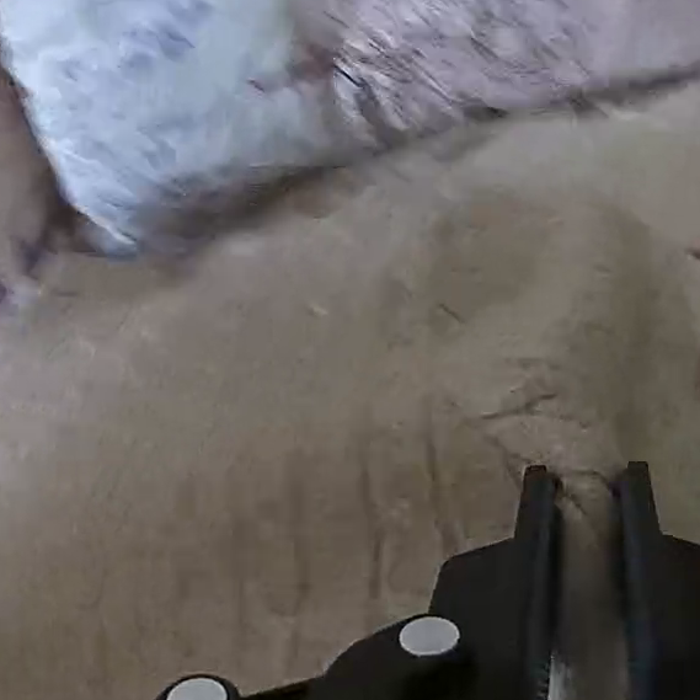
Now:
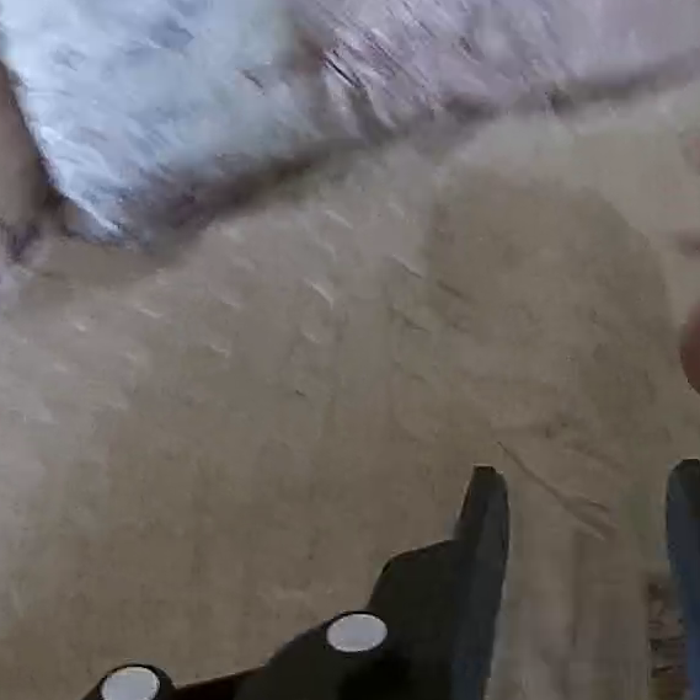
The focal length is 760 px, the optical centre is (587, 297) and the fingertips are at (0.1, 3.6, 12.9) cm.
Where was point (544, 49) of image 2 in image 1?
[562, 49]
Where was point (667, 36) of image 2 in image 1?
[692, 33]
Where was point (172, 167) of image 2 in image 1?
[181, 179]
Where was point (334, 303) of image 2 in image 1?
[335, 320]
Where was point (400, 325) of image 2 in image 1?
[402, 343]
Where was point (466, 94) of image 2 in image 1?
[482, 96]
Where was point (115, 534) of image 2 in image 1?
[111, 556]
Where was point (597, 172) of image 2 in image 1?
[618, 179]
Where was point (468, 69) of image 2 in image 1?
[482, 71]
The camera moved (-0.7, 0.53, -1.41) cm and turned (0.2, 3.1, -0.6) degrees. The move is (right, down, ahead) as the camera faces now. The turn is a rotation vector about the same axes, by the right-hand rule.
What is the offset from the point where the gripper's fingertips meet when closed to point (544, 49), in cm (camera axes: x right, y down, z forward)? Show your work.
Same point in image 1: (562, 49)
Lens distortion: small
With the camera's turn undone = (562, 49) rotated by (-0.2, -3.1, 0.6) degrees = (523, 51)
Shift in x = 523 − 544 = -21 px
Pixels from centre = 523 − 587 = -64 px
Depth = (focal length × move right − pixels from centre × move ahead) / shift = (760 × (-0.7) − (-64) × (-1.41)) / (-21) = (-532 − 90.24) / (-21) = -622.24 / (-21) = 29.6 cm
Right of the camera ≈ -1.8 cm
Down from the camera ≈ -10.0 cm
From the fingertips = (right, down, depth) − fingertips = (-1.8, -10.0, 29.6) − (0.1, 3.6, 12.9) = (-1.9, -13.6, 16.7) cm
Between the fingers? no
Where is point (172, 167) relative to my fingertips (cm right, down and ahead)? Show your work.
Same point in image 1: (181, 179)
Lens distortion: too large to triangulate
Estimated depth ≈ 29.8 cm
Right of the camera ≈ -18.4 cm
Down from the camera ≈ -5.8 cm
From the fingertips = (right, down, depth) − fingertips = (-18.4, -5.8, 29.8) − (0.1, 3.6, 12.9) = (-18.5, -9.4, 16.9) cm
Between the fingers? no
